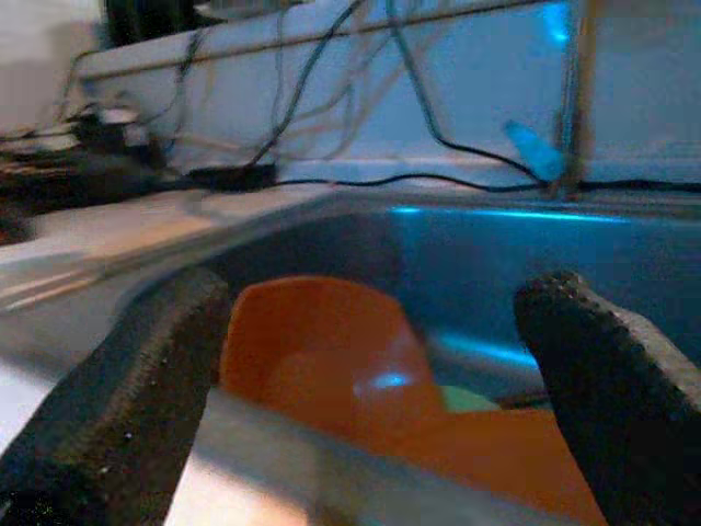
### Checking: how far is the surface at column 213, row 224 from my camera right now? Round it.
46 cm

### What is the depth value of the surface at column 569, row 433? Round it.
9 cm

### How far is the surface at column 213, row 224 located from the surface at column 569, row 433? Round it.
42 cm

